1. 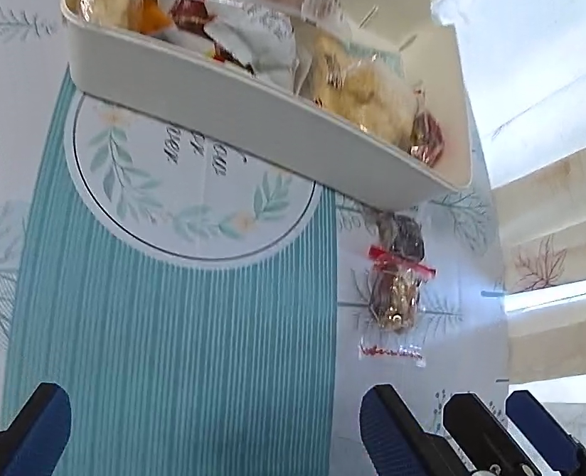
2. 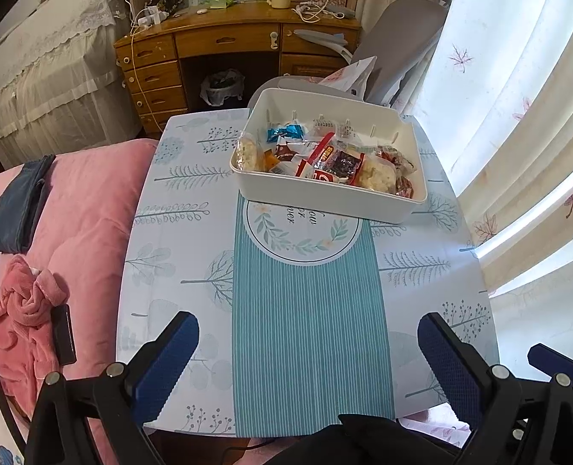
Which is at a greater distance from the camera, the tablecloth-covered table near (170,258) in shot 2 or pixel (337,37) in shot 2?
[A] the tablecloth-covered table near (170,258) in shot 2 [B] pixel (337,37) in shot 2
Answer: B
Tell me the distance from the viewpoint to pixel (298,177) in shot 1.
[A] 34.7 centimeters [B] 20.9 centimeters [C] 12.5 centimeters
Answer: A
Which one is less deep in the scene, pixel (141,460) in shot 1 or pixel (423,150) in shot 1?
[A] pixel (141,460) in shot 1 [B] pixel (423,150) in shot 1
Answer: A
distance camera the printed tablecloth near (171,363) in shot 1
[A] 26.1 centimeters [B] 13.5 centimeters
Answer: A
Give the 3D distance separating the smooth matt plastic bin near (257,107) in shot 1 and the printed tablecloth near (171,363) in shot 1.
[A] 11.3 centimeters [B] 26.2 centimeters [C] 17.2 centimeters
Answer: C
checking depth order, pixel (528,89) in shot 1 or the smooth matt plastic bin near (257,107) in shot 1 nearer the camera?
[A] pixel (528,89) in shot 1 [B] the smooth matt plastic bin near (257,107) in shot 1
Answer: B
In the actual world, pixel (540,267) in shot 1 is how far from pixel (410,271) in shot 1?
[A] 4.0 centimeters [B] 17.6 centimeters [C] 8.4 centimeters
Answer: B
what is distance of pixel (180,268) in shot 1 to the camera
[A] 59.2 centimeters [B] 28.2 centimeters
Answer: B
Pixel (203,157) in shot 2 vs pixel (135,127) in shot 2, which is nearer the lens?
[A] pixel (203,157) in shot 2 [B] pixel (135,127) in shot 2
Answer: A
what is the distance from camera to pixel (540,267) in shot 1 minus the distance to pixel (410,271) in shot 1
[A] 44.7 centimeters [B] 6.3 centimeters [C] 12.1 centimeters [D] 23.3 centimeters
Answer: B
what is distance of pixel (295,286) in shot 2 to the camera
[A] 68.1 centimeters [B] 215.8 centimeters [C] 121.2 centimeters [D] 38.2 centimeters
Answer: D
